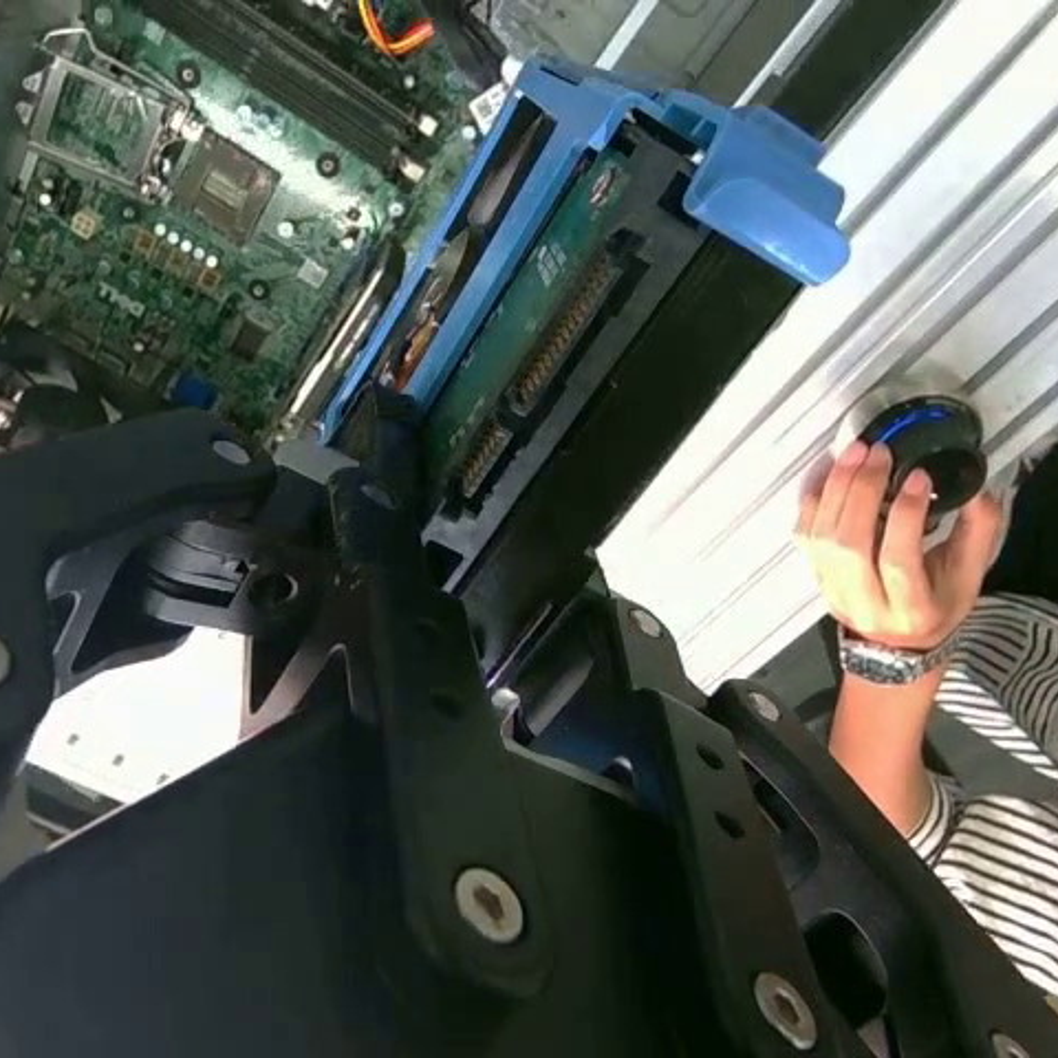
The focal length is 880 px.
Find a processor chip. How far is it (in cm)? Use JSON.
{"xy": [228, 186], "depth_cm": 42.9}
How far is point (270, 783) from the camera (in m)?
0.074
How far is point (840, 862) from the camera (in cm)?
9.8
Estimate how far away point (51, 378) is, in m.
0.413
